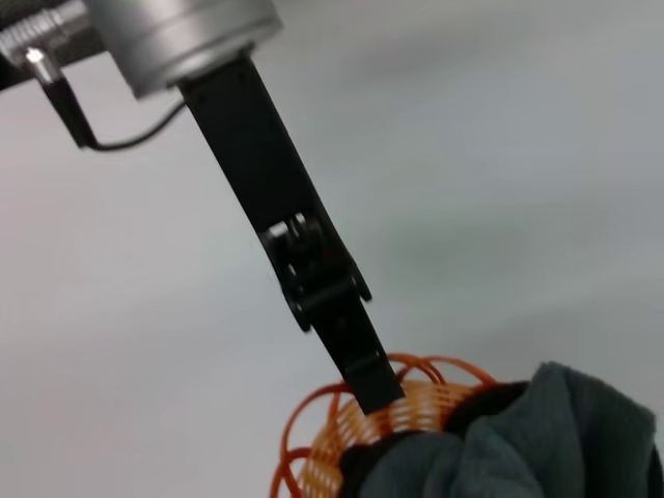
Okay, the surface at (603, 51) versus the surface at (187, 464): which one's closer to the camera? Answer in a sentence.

That's the surface at (187, 464).

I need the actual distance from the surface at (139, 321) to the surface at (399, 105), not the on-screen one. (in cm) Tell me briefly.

21.2 centimetres or so.

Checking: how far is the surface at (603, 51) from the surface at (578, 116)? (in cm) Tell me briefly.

Best guess: 5.1 centimetres.

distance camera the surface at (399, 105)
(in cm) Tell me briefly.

About 41.7 centimetres.

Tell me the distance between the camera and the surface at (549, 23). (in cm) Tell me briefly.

42.2 centimetres, roughly.

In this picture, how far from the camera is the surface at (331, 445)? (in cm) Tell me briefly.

Looks like 21.7 centimetres.

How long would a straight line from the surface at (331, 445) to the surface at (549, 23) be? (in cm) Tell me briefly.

Best guess: 32.9 centimetres.

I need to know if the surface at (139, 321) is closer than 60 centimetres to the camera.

Yes

